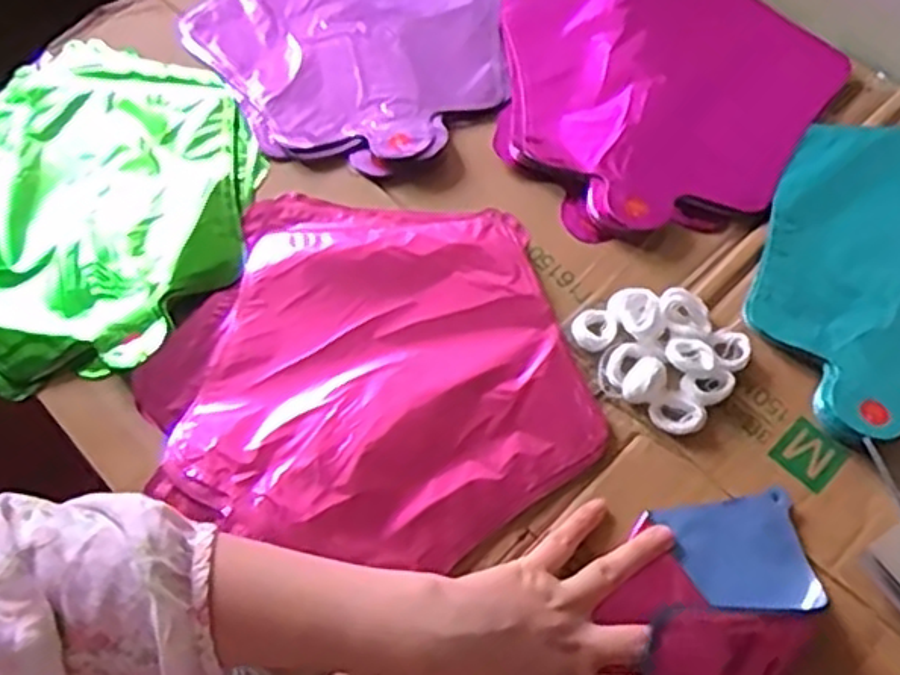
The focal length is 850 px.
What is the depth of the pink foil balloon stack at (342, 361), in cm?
49.5
